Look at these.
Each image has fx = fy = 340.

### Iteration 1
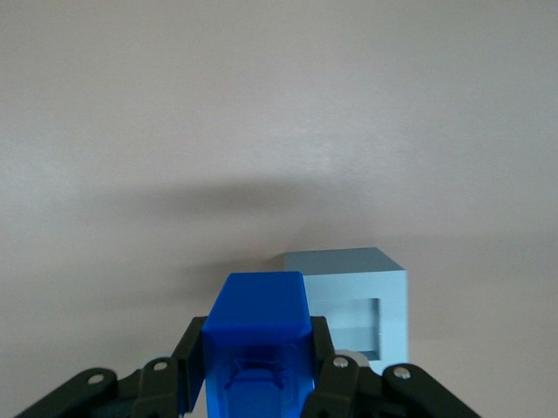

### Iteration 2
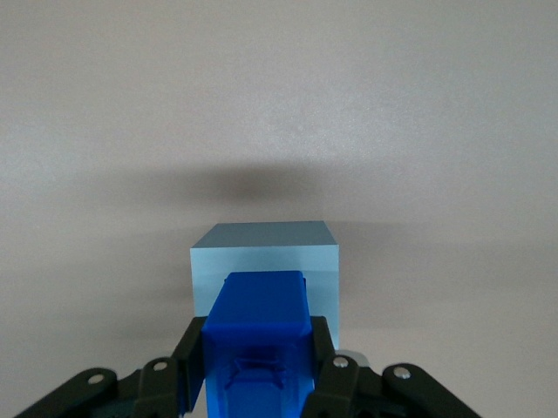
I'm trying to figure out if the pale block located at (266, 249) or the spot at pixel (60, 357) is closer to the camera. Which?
the pale block located at (266, 249)

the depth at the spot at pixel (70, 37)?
0.257 m

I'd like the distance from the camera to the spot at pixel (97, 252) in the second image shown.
0.281 m

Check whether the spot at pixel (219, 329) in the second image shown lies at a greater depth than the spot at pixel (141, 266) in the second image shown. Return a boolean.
false

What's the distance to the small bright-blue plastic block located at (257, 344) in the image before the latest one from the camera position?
0.137 m

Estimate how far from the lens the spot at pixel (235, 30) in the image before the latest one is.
0.305 m

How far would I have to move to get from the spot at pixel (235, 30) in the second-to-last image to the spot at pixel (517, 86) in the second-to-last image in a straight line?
0.265 m

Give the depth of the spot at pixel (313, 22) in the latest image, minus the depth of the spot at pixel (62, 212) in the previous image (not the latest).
-0.067 m

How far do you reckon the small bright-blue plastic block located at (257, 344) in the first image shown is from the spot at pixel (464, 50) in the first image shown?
0.316 m

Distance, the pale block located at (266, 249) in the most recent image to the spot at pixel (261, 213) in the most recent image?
0.079 m

